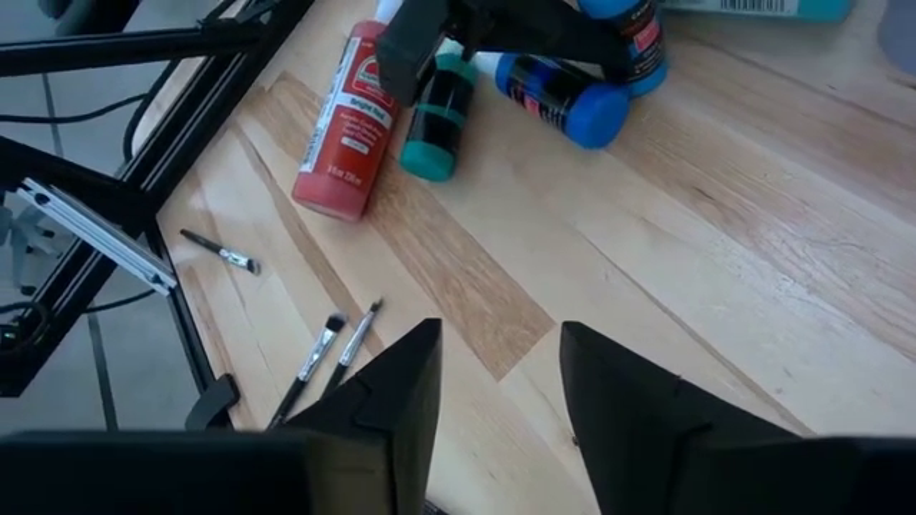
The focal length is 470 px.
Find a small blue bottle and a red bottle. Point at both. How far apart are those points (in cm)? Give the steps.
Small blue bottle: pixel (577, 102), depth: about 24.0 cm
Red bottle: pixel (348, 145), depth: about 30.9 cm
Gap across the image: about 13.5 cm
Depth gap = 30.9 - 24.0 = 6.9 cm
Distance = sqrt(gap across the image^2 + depth gap^2) = sqrt(13.5^2 + 6.9^2) = 15.2 cm
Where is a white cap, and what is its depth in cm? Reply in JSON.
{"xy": [484, 66], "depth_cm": 31.0}
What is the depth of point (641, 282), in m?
0.231
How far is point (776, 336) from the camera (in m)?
0.197
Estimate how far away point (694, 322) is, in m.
0.214
